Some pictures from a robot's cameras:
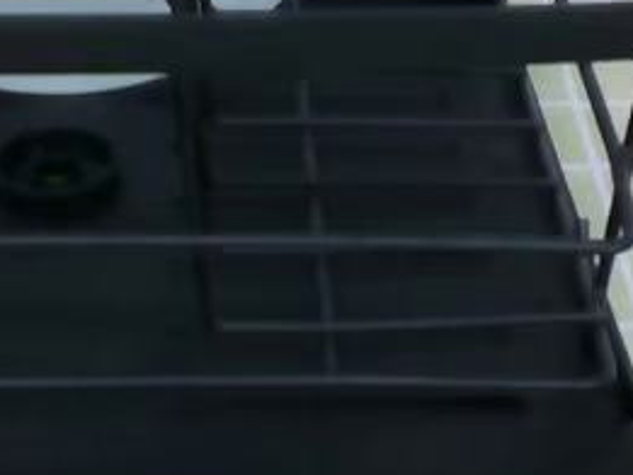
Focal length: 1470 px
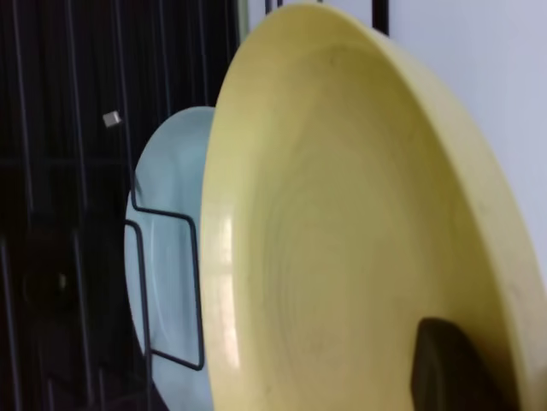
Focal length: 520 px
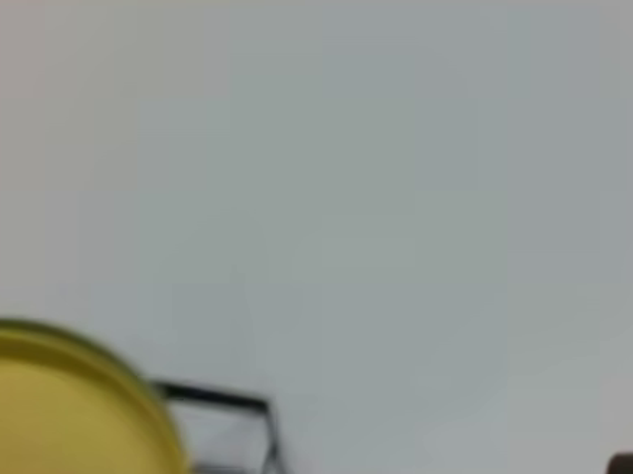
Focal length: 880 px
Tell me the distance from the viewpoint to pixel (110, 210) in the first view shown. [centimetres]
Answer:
About 40.5 centimetres.
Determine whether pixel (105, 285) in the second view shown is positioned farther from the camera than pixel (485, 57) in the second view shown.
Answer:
yes
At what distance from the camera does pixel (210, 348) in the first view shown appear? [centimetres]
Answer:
About 35.8 centimetres from the camera.
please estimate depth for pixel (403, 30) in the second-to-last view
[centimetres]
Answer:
30.2 centimetres from the camera.
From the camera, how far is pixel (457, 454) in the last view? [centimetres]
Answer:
I'd estimate 57.8 centimetres.
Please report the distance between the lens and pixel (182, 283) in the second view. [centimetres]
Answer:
The camera is 31.7 centimetres from pixel (182, 283) in the second view.
